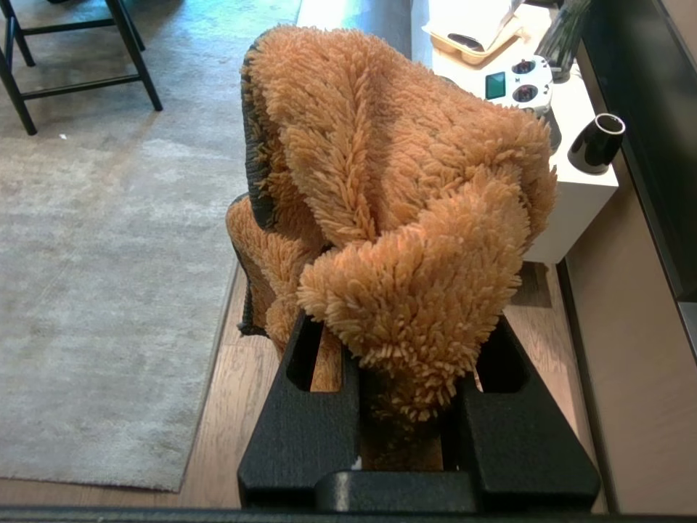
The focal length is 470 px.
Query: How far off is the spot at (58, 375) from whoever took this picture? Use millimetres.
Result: about 1085mm
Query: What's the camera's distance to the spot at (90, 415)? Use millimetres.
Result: about 1040mm
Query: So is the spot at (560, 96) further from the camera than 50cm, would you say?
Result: yes
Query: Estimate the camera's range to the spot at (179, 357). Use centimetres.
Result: about 113.1cm
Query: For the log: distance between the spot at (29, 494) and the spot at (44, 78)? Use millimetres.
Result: about 1389mm
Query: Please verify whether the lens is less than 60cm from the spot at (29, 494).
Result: no
